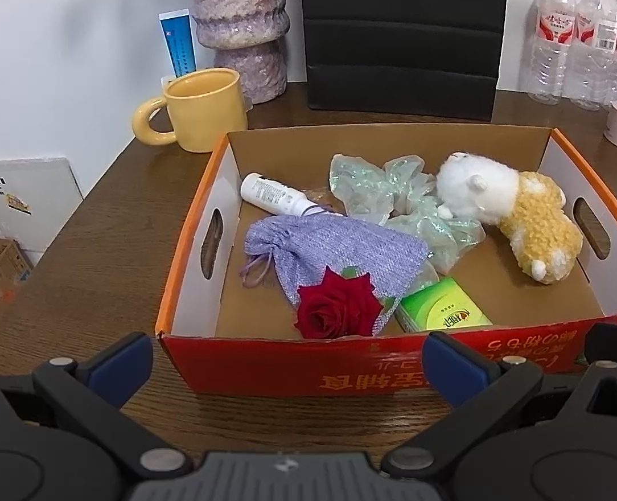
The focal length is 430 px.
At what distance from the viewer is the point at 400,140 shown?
38.4 cm

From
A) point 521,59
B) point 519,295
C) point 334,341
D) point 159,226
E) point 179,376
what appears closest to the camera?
point 334,341

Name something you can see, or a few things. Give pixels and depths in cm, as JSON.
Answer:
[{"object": "white tube", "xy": [273, 194], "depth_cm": 38.0}, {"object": "yellow mug", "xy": [200, 110], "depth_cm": 46.2}, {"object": "red cardboard box", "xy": [350, 370], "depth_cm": 23.6}, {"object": "purple cloth pouch", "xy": [332, 252], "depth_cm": 30.4}, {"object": "green packet", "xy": [442, 313], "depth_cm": 28.0}, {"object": "red rose", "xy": [338, 311], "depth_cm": 25.6}]

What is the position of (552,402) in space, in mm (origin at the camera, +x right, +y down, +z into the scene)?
(55, 34, 80)

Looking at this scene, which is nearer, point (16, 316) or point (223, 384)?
point (223, 384)

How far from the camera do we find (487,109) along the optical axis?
512mm

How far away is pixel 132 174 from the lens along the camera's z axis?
1.579ft

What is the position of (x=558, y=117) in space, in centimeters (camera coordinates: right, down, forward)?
(37.5, -19.2, 53.4)

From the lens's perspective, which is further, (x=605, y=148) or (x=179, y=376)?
(x=605, y=148)

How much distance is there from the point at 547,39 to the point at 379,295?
0.50 metres

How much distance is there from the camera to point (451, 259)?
0.32 m

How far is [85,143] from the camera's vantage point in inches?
32.09

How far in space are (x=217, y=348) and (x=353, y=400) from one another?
0.10 m

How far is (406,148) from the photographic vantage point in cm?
38.8

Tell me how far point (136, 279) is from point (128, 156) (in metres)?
0.23

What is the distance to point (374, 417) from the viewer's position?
0.833 ft

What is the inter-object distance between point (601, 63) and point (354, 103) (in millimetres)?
407

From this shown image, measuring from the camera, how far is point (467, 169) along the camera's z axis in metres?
0.31
